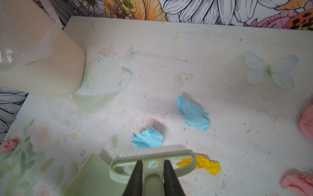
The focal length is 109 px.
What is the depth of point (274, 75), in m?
0.252
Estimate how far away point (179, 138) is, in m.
0.268
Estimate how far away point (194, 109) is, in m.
0.259
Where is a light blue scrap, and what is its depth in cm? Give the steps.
Position in the image: (146, 138)
Edge pixels: (130, 139), (162, 135)
Span in pixels = √((162 − 130)² + (139 − 135)²) = 32 px
Physical span ≈ 8.6 cm
Depth = focal length × physical span ÷ span in pixels = 109 × 8.6 ÷ 32 = 29.3 cm
